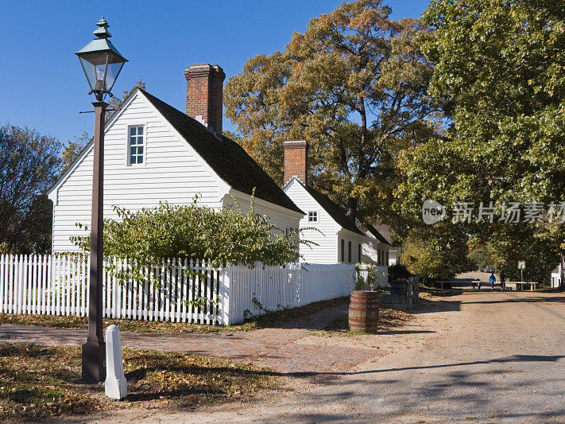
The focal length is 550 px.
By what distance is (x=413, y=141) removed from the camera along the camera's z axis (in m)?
37.6

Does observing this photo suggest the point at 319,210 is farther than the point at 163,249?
Yes

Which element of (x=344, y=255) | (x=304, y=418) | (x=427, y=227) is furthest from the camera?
(x=427, y=227)

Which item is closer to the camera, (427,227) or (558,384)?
(558,384)

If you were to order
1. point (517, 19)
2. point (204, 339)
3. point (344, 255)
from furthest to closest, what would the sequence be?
point (344, 255), point (517, 19), point (204, 339)

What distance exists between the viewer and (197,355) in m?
9.25

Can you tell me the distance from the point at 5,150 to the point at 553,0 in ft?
108

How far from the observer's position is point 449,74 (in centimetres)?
2303

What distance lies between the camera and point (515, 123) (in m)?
19.8

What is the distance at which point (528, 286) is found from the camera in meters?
61.9

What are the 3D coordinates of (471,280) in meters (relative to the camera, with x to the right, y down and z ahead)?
(24.32, 8.79, 70.90)

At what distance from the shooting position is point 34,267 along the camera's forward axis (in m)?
14.4

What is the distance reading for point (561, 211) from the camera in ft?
72.5

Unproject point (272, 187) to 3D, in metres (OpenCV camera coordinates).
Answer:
(-0.46, -1.10, 24.53)

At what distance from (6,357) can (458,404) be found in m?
6.72

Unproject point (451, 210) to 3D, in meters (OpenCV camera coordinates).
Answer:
(7.09, -0.07, 23.10)

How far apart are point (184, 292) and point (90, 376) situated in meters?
5.59

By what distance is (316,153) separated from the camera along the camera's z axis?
128 feet

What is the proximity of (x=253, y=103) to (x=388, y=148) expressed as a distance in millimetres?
13260

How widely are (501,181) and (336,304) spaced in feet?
28.1

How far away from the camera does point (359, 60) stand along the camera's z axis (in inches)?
1550

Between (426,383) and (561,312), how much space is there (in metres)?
16.3

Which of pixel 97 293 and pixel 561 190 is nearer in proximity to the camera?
pixel 97 293
